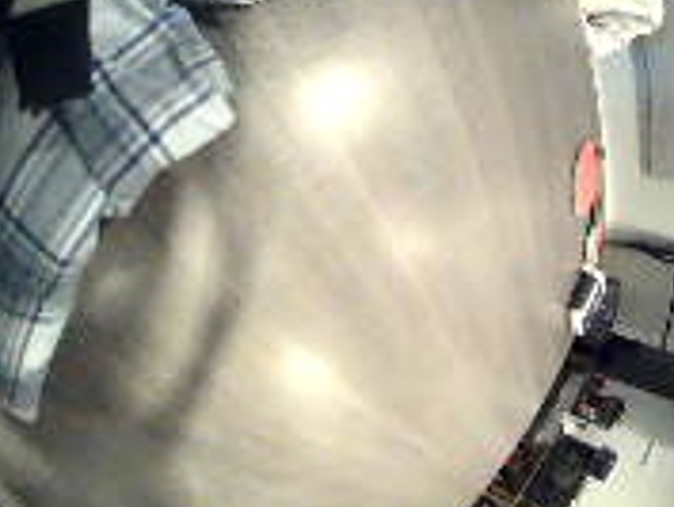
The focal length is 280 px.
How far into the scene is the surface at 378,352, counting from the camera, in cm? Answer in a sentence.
The surface at 378,352 is at a depth of 23.4 centimetres.
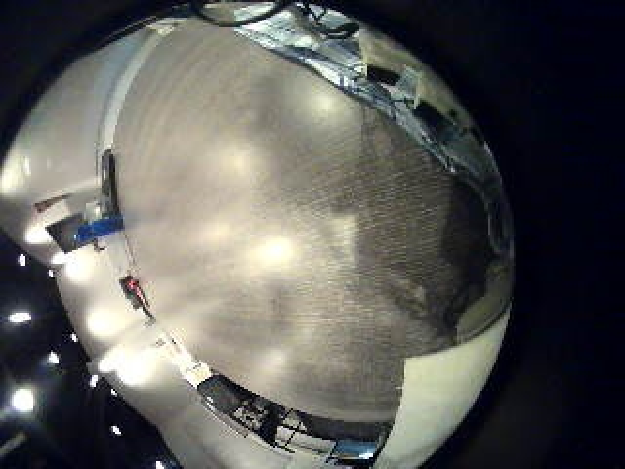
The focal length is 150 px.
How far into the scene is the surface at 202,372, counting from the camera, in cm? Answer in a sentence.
The surface at 202,372 is at a depth of 161.8 centimetres.
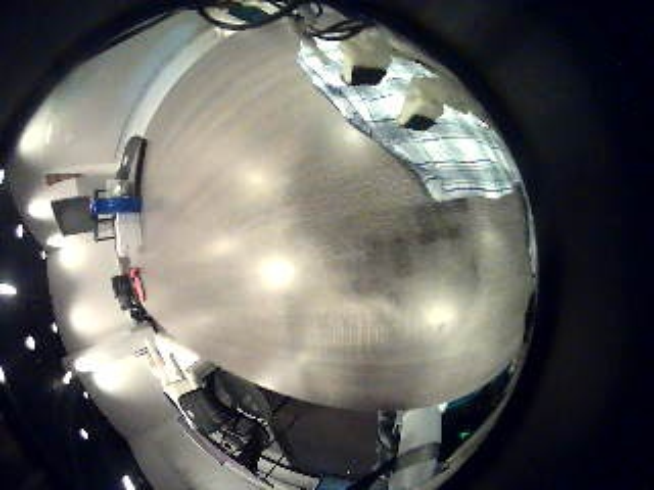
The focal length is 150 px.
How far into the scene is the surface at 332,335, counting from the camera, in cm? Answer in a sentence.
The surface at 332,335 is at a depth of 16.9 centimetres.
